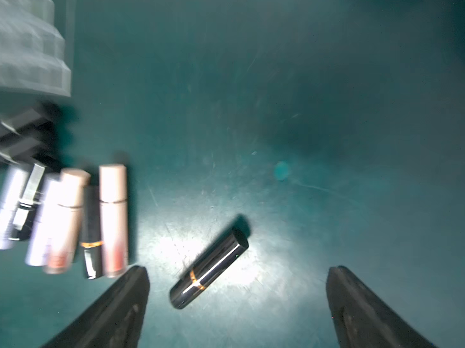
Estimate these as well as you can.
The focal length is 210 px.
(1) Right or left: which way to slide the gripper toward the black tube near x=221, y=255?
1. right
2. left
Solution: 2. left
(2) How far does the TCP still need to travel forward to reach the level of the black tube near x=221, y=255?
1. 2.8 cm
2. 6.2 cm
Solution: 2. 6.2 cm
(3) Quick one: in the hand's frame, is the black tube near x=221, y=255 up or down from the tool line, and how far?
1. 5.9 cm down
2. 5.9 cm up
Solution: 1. 5.9 cm down
